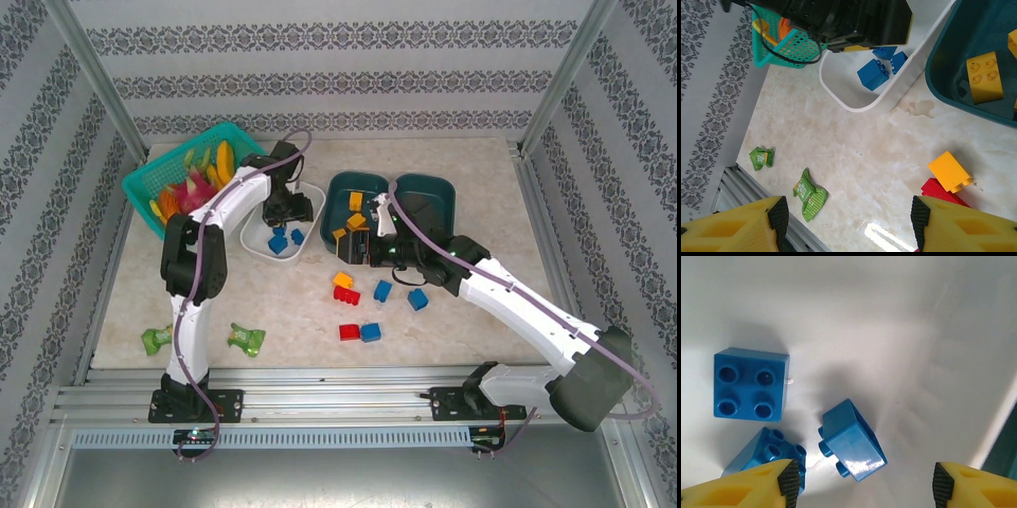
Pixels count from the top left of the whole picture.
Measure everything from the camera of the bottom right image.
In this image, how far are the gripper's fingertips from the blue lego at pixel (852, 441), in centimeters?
Around 3.1 centimeters.

